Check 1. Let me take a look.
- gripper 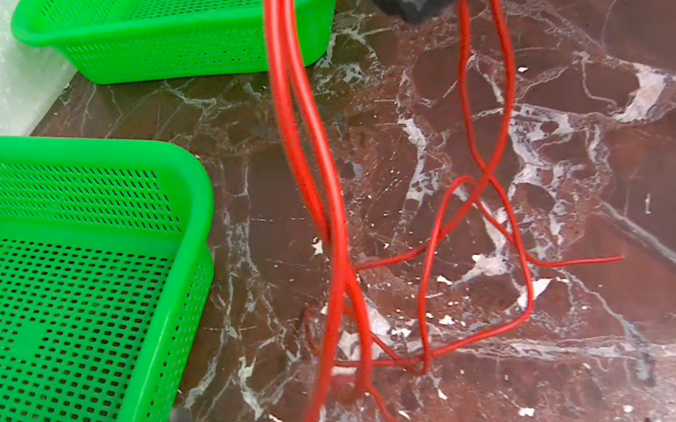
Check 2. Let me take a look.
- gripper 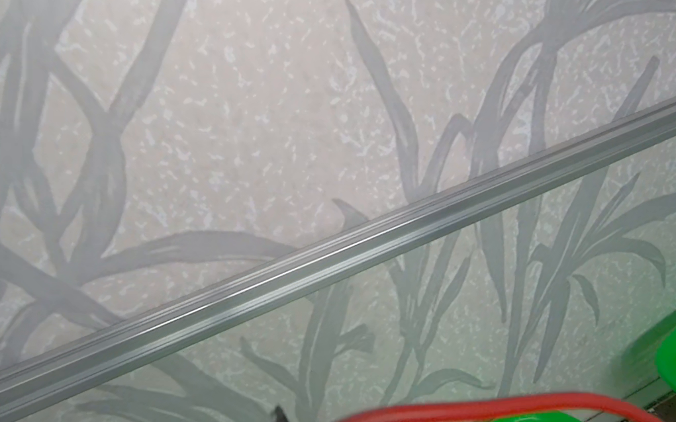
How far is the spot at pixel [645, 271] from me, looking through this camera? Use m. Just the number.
0.667

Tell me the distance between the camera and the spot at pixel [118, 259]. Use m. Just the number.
0.374

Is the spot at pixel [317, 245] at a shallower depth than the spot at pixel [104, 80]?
No.

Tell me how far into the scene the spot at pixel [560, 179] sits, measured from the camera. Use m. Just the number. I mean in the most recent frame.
0.498

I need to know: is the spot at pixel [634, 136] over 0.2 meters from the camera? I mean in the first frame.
Yes.

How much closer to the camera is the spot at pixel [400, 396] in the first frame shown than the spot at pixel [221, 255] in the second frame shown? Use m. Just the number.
0.109

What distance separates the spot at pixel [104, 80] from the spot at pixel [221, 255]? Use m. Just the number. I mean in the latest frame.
0.173

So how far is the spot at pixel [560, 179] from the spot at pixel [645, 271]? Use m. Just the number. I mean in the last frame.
0.276

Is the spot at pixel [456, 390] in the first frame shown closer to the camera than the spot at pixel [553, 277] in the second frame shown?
Yes.

